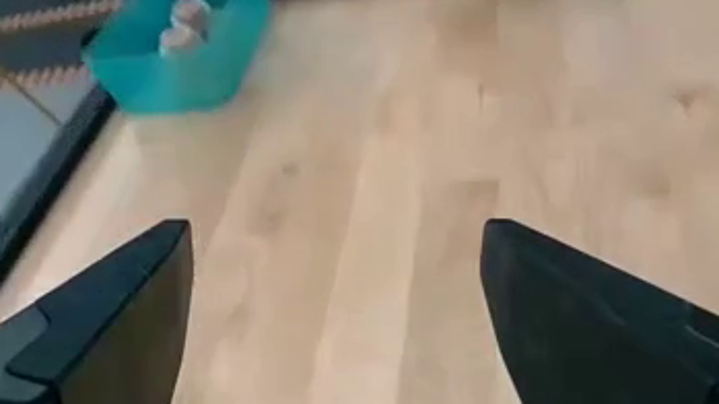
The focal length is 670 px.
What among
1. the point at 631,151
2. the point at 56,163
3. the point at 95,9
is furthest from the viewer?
the point at 95,9

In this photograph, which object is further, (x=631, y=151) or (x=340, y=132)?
(x=340, y=132)

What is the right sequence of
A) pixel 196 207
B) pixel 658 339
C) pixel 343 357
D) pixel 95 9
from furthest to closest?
pixel 95 9
pixel 196 207
pixel 343 357
pixel 658 339

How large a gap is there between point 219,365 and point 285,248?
8.9 centimetres

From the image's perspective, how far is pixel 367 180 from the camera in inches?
18.24

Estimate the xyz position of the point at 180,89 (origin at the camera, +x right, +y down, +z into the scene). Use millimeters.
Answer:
(-154, -96, 552)

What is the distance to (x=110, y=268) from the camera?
0.083 m

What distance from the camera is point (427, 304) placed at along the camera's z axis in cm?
38.3

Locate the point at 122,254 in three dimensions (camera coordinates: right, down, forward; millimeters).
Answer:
(-32, 7, 88)

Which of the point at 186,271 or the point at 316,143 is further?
the point at 316,143

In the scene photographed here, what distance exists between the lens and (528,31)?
21.35 inches

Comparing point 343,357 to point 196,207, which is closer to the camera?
point 343,357

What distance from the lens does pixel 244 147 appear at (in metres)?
0.521

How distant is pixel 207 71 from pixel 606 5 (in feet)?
1.064

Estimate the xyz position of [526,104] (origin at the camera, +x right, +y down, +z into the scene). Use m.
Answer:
(0.115, -0.070, 0.483)

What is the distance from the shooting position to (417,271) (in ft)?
1.314

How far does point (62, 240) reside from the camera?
1.604ft

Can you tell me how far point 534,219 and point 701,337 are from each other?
34.3 centimetres

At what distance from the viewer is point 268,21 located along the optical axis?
0.654 metres

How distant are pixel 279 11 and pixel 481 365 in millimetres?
439

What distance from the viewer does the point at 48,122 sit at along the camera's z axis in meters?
2.255

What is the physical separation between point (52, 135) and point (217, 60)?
190.9 centimetres

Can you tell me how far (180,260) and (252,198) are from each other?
38.3 centimetres
